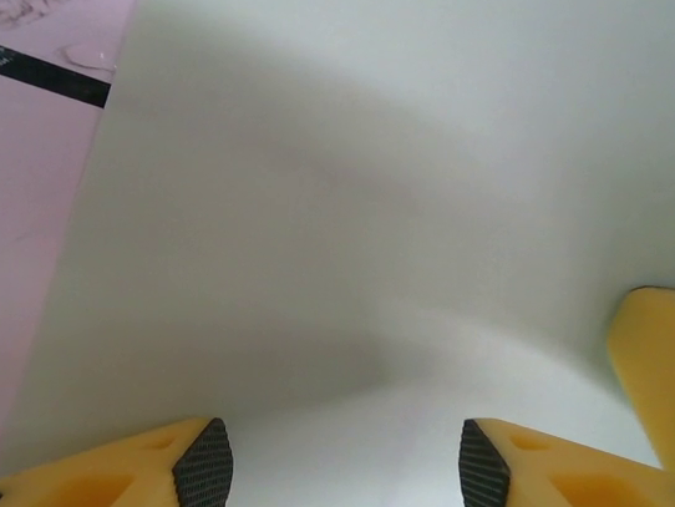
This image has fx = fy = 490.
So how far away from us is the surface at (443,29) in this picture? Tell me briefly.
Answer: Somewhere near 98mm.
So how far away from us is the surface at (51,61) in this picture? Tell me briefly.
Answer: Somewhere near 72mm.
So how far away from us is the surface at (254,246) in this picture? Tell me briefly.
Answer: Somewhere near 90mm.
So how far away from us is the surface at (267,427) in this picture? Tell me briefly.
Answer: Somewhere near 96mm.
